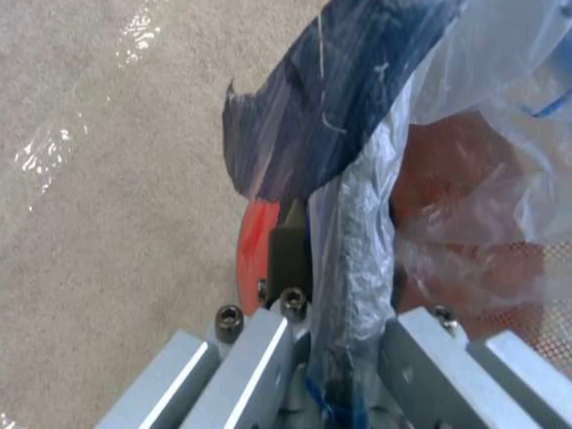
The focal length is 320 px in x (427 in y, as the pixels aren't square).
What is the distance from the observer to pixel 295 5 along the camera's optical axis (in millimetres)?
538

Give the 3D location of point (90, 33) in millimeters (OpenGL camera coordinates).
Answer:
(-246, 171, -402)

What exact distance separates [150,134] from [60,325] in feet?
0.629

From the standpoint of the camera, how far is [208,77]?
45.2cm

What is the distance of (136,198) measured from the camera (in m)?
0.384

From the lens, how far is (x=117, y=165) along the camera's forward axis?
15.09 inches

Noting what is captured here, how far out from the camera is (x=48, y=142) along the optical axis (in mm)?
360

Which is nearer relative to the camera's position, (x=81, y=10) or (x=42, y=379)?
(x=42, y=379)

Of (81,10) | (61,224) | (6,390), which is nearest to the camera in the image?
(6,390)

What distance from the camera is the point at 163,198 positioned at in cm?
39.6

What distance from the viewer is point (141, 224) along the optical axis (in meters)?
0.381

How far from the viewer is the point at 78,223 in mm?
355

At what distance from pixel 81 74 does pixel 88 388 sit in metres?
0.274

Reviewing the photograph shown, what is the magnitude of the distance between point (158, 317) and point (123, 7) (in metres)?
0.309

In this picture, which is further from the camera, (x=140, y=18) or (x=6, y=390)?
(x=140, y=18)

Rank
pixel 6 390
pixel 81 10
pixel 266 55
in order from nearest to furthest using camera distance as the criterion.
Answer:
1. pixel 6 390
2. pixel 81 10
3. pixel 266 55

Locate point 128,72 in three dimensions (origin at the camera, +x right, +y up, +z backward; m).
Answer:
(-0.202, 0.136, -0.410)

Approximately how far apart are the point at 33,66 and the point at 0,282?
0.188 metres

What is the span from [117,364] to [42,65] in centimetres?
27.6

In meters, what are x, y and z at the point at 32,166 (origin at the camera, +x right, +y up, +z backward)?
(-0.280, 0.040, -0.349)

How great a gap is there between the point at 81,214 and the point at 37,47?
0.162 metres

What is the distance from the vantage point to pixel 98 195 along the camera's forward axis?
1.210 ft

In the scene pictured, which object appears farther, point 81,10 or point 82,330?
point 81,10
